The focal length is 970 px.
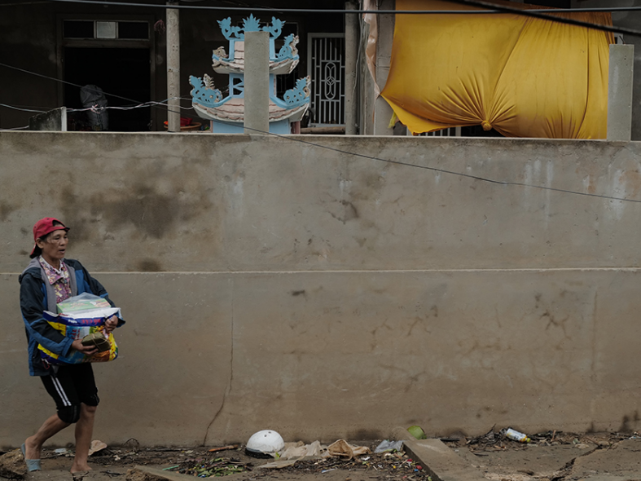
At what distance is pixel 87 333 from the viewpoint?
22.3 ft

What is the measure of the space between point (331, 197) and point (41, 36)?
8.37m

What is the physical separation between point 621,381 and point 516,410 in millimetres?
965

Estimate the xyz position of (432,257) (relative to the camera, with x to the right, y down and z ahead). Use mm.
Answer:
(947, 140, 8096)

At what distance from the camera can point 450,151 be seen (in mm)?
8076

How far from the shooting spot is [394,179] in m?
8.04

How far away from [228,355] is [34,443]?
161 centimetres

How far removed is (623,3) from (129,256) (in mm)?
8562

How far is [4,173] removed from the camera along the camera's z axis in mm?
7726

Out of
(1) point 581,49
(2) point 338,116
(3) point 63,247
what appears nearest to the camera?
(3) point 63,247

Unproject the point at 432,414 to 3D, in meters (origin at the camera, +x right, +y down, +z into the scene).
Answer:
(0.95, 1.47, 8.14)

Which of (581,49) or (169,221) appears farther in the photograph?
(581,49)

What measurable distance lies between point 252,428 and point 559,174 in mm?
3329

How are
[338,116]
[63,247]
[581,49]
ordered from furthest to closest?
[338,116]
[581,49]
[63,247]

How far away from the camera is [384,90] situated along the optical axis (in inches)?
484

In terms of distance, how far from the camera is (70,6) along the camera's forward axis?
14769 mm

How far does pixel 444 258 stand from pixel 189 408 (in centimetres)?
241

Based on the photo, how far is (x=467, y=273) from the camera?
808cm

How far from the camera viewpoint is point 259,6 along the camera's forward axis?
14240 mm

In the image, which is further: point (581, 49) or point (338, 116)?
point (338, 116)

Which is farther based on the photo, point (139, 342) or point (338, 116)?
point (338, 116)

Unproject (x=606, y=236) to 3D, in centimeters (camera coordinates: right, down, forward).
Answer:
(245, -4, 817)

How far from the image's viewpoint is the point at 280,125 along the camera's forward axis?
12199mm
